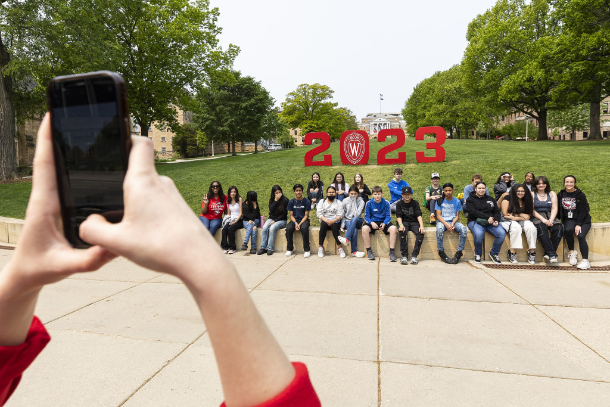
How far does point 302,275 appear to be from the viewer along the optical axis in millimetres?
6289

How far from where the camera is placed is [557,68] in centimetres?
2684

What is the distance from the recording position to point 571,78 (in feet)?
76.6

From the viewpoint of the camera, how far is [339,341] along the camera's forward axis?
3.74m

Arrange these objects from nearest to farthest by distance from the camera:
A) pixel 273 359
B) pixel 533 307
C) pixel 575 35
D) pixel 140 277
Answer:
pixel 273 359, pixel 533 307, pixel 140 277, pixel 575 35

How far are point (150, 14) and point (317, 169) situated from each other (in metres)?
15.9

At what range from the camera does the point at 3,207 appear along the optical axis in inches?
461

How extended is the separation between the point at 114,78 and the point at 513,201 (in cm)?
828

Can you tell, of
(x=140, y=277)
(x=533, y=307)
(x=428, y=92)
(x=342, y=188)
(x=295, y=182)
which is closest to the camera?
(x=533, y=307)

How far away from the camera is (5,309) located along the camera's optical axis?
0.78m

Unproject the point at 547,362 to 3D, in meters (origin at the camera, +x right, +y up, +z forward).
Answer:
(2.22, -1.46, 3.34)

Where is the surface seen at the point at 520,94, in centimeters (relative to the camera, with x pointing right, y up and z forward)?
(1879, 948, 3172)

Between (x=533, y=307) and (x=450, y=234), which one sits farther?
(x=450, y=234)

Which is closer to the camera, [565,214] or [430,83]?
[565,214]

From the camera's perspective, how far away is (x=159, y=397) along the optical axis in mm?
2795

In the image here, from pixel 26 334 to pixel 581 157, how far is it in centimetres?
1906

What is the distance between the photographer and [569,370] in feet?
10.5

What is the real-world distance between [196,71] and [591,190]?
23720 mm

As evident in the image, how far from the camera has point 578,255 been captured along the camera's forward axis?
7.13 metres

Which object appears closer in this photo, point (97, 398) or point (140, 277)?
point (97, 398)

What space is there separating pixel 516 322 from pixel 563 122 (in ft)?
191

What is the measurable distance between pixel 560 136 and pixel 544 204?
233ft

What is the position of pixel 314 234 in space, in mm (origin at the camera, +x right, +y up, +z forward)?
(208, -697, 8203)
